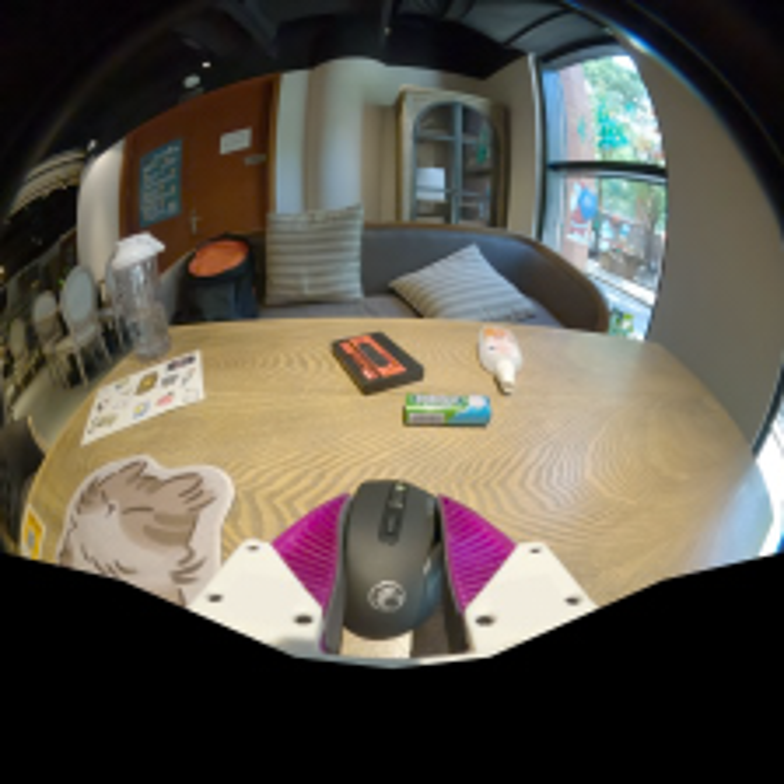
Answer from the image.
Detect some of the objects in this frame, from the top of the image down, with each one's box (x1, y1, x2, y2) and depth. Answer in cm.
1. wooden display cabinet: [396, 88, 508, 228], 170.5 cm
2. striped pillow: [266, 206, 364, 304], 116.7 cm
3. gray sofa: [161, 224, 609, 332], 112.3 cm
4. striped pillow: [388, 245, 536, 322], 113.8 cm
5. white plastic bottle: [480, 326, 522, 392], 40.7 cm
6. black cassette tape: [332, 332, 424, 396], 38.0 cm
7. green battery pack: [402, 392, 490, 427], 30.3 cm

